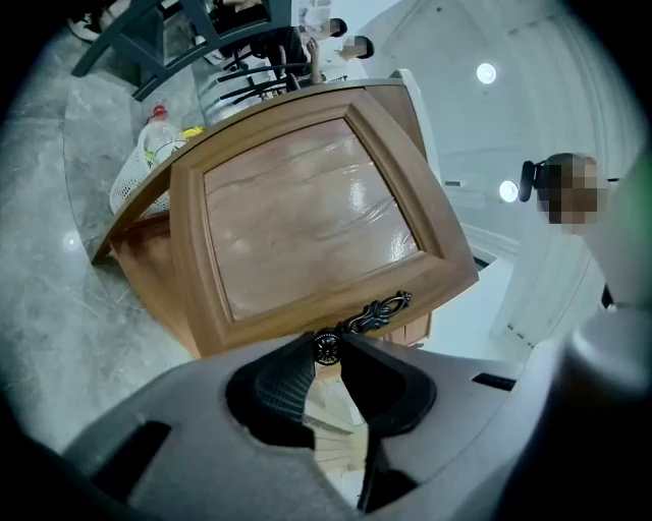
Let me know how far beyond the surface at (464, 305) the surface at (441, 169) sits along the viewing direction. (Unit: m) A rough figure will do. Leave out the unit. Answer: 2.1
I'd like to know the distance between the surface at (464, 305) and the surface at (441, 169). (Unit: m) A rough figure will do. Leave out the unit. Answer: 4.9
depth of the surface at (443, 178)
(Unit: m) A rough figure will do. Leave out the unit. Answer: 4.4
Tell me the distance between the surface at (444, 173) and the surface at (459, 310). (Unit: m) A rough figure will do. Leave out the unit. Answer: 4.9
